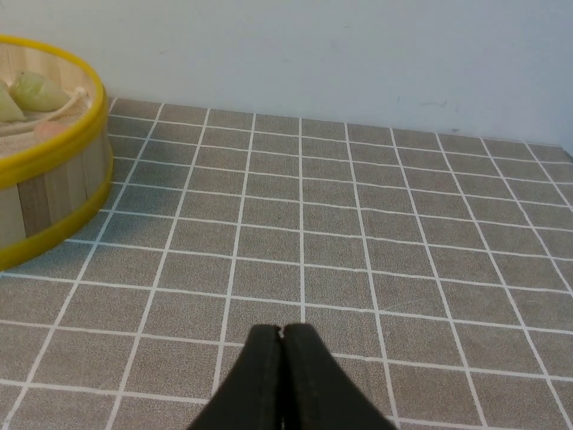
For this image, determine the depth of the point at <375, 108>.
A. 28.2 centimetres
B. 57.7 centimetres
B. 57.7 centimetres

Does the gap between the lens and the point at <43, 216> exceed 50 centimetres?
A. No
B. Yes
A. No

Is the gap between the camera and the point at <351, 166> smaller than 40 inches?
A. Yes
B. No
A. Yes

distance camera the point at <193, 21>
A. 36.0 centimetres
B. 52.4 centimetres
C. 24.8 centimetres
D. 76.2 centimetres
B. 52.4 centimetres

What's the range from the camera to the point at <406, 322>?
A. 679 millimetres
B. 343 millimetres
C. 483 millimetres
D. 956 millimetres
B. 343 millimetres

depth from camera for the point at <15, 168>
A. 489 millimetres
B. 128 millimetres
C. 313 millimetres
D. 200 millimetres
C. 313 millimetres

